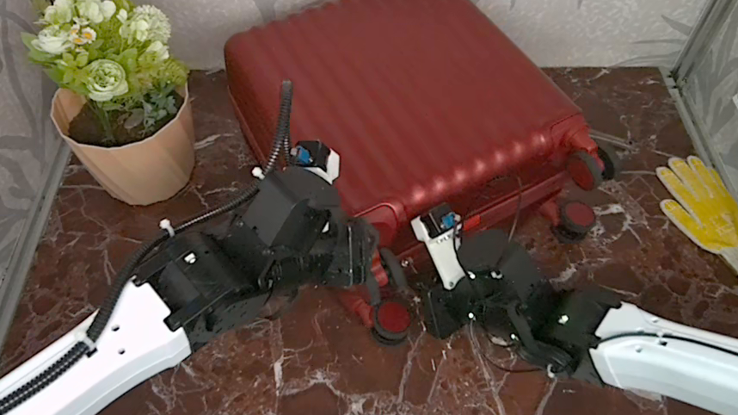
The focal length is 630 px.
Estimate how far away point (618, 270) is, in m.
0.97
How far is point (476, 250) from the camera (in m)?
0.65
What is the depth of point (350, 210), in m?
0.74
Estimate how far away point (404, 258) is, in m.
0.83
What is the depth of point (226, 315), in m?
0.49
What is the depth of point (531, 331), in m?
0.63
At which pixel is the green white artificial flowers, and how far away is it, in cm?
(131, 81), 86.2 cm
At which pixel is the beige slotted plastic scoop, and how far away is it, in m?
(606, 112), 1.178 m
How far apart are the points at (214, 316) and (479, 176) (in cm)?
41.8
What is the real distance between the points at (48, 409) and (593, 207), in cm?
84.6
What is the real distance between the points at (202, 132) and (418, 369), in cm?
55.8
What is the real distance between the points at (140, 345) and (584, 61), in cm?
106.9
